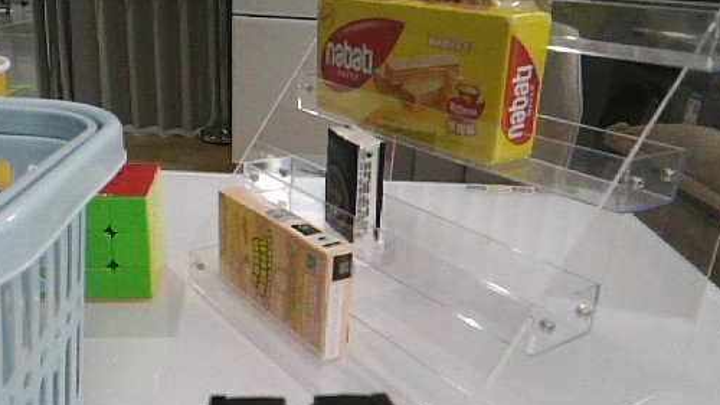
Query: Which way should the colour cube at [126, 229] slide to reach the nearer side edge of the photo, left or right?
a) right
b) left
Result: b)
Query: Would the colour cube at [126, 229] sit on the left once the photo is rotated through 180 degrees?
a) no
b) yes
Result: a)
